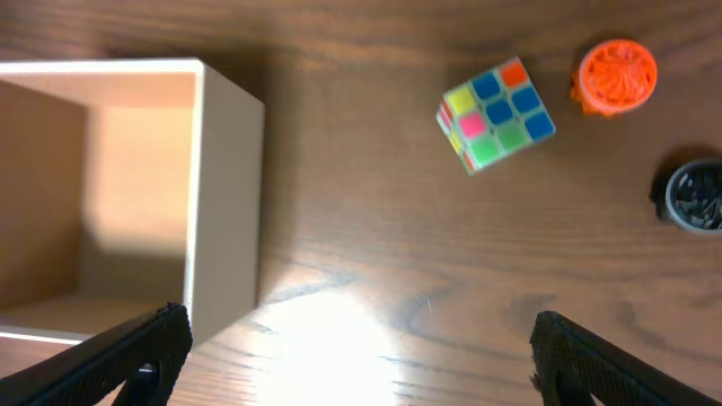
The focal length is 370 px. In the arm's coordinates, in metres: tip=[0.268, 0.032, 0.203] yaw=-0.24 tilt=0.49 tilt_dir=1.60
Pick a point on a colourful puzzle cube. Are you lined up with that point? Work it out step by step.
Colourful puzzle cube: pixel (492, 116)
Where the gripper would land: (394, 255)
Error right in the picture ≈ 0.067 m
Error up in the picture ≈ 0.099 m
Picture right, in the arm's axes = (cos(yaw), sin(yaw)) = (cos(-0.24), sin(-0.24)) = (0.971, -0.238)
Picture up, in the arm's axes = (-sin(yaw), cos(yaw)) = (0.238, 0.971)
Move = error right * picture right + error up * picture up = 0.067 * (0.971, -0.238) + 0.099 * (0.238, 0.971) = (0.089, 0.080) m
New position = tip + move = (0.268, 0.032) + (0.089, 0.080) = (0.357, 0.112) m
Length of the move = sqrt(0.089^2 + 0.080^2) = 0.120 m
Lined up (within 0.02 m)? 0.120 >= 0.02, so no
